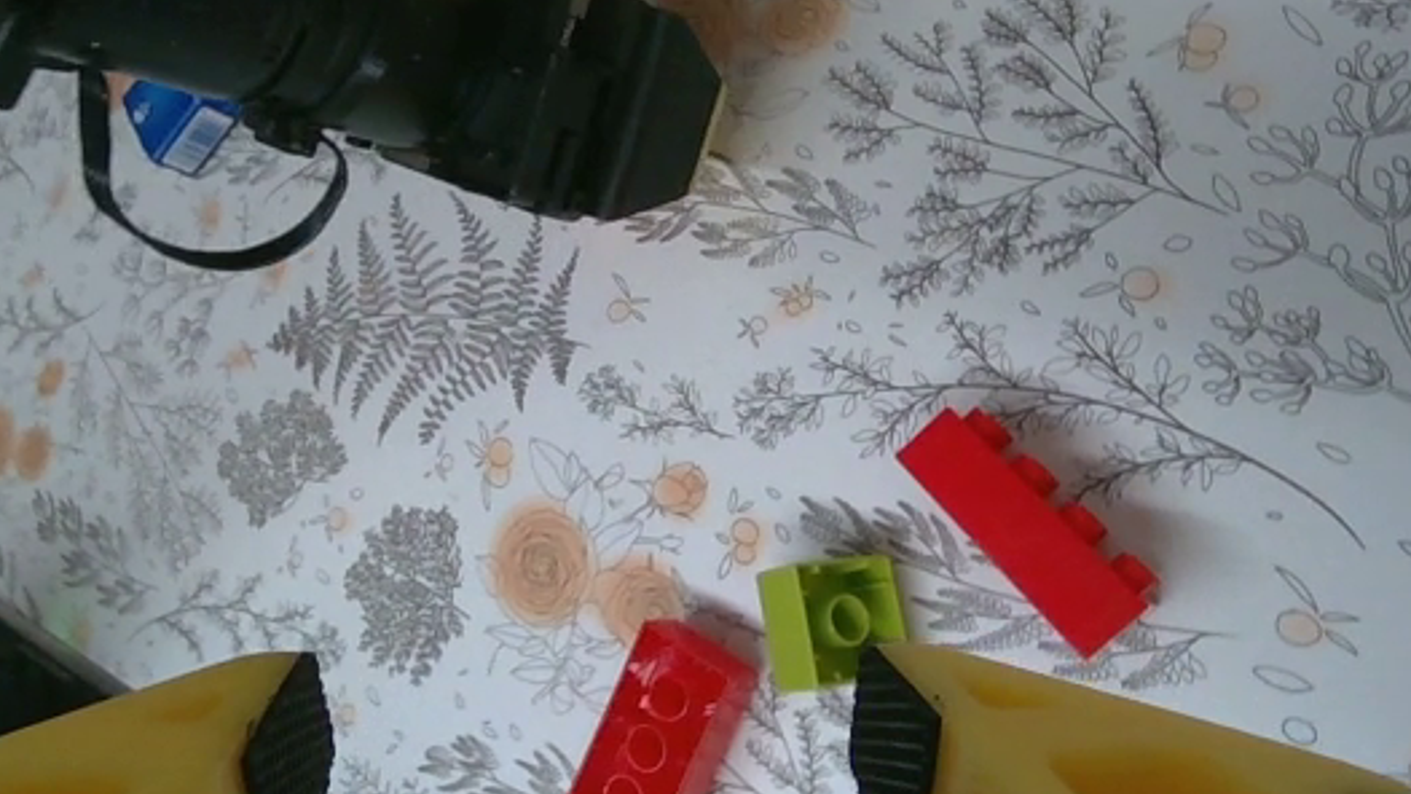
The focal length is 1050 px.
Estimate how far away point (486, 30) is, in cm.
27.1
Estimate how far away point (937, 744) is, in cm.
7.5
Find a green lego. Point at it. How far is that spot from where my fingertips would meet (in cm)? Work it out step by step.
Where the fingertips would meet: pixel (592, 695), depth ≈ 9.3 cm
Green lego: pixel (832, 620), depth ≈ 28.0 cm
Forward = object depth − fingertip depth = 28.0 − 9.3 = 18.7 cm
Right of the fingertips ≈ 6.7 cm
Down from the fingertips ≈ 5.1 cm
Straight-line distance = √(forward² + right² + down²) = √(18.7² + 6.7² + 5.1²) = 20.5 cm
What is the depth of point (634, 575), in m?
0.335
